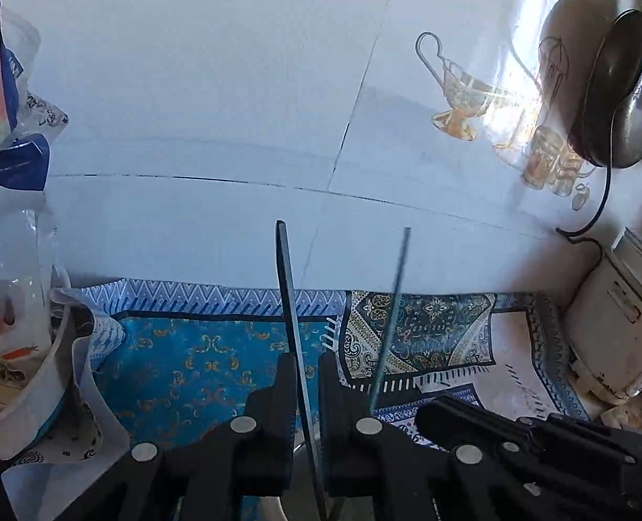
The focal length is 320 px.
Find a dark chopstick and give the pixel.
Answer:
[290, 306]

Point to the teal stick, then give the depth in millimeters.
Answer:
(394, 317), 356 millimeters

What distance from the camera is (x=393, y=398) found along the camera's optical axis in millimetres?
317

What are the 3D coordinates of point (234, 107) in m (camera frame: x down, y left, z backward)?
(-0.109, 0.060, -0.205)

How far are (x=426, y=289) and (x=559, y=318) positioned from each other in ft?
1.064

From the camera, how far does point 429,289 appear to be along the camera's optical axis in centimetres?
37.7

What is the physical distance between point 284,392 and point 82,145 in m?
0.230

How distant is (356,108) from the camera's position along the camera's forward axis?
228 mm

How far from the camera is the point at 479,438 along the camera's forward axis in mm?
104

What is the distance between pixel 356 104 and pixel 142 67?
15.9cm

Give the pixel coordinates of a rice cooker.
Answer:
(620, 333)

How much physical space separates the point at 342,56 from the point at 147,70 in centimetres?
13.7

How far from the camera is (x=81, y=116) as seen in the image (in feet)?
0.553

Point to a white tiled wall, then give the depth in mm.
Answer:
[216, 118], 206 mm

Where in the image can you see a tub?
(34,409)

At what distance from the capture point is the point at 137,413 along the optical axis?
0.732 feet

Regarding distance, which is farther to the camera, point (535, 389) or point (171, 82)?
point (535, 389)

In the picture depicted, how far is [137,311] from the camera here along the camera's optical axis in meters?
0.270

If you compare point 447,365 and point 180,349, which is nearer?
point 180,349

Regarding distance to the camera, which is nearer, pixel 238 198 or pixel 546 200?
pixel 238 198

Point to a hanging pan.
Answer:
[626,91]

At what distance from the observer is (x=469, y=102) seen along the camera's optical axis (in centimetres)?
24.1

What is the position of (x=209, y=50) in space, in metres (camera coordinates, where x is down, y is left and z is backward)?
(-0.144, 0.073, -0.174)
